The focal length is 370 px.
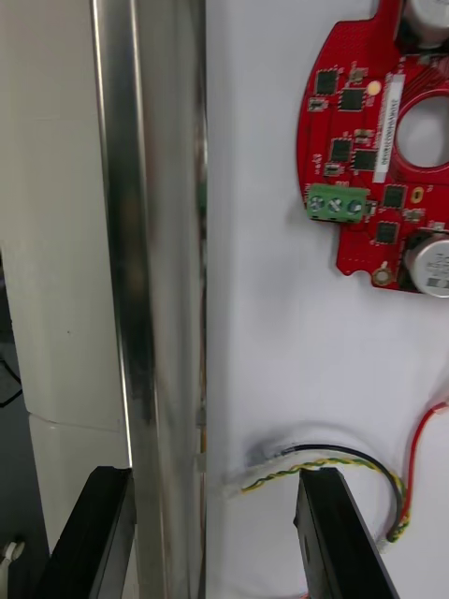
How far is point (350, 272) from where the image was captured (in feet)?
0.38

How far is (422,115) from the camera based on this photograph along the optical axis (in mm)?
103

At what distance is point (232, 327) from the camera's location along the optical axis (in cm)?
13.4

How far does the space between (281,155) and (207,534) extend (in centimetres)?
16.2

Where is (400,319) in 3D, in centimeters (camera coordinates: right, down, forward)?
(6.2, 0.7, 12.4)

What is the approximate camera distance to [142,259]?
10.1 centimetres

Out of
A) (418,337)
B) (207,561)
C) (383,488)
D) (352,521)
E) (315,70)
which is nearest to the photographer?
(352,521)

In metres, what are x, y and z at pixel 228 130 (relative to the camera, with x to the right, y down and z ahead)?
(0.004, -0.052, 0.113)

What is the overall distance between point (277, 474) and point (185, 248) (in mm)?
101

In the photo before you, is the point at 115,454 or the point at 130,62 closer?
the point at 130,62

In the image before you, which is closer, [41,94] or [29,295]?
[41,94]

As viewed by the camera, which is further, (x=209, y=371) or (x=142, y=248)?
(x=209, y=371)

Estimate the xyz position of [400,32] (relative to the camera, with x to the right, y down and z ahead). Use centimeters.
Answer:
(4.5, -6.6, 9.0)

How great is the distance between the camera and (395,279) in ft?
0.37

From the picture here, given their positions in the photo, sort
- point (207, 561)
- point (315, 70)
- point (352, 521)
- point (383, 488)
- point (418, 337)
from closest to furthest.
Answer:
1. point (352, 521)
2. point (315, 70)
3. point (418, 337)
4. point (383, 488)
5. point (207, 561)

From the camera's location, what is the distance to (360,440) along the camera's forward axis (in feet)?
0.46

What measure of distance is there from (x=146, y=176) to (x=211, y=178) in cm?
3.0

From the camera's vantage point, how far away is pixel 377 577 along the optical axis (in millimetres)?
70

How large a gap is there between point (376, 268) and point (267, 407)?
6.6 cm

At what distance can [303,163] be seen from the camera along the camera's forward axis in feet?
0.37

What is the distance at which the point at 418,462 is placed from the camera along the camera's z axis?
0.14m
